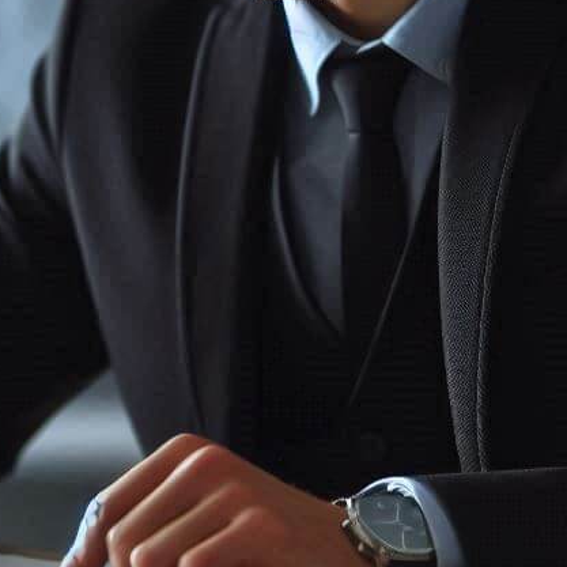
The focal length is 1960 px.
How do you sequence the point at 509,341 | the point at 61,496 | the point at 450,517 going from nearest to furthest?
the point at 450,517, the point at 509,341, the point at 61,496

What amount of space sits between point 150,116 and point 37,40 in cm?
454

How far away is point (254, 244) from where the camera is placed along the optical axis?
1.55m

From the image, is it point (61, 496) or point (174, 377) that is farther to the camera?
point (61, 496)

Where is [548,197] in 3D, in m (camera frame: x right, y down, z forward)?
(0.19, -0.06, 1.43)

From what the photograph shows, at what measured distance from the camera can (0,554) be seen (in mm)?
1262

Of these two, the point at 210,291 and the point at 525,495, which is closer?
the point at 525,495

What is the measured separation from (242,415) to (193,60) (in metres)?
0.31

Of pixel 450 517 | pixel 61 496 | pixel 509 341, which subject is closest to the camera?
pixel 450 517

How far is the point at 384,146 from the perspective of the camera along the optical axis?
1520mm

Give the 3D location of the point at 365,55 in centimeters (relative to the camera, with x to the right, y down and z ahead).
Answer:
(6, -18, 152)

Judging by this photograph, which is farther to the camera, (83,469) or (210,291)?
(83,469)

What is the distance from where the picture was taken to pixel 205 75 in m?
1.60

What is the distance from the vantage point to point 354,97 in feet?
5.01

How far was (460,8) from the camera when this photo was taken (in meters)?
1.53

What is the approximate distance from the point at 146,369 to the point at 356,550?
604 mm

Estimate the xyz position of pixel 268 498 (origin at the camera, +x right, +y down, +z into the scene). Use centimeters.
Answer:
(-1, 11, 102)

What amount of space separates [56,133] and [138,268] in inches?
6.6

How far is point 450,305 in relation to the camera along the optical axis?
1.42 m

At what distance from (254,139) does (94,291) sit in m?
0.20

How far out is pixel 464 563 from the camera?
1.02 metres

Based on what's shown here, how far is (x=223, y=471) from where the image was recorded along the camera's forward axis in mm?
1015

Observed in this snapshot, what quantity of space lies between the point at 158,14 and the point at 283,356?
0.33m
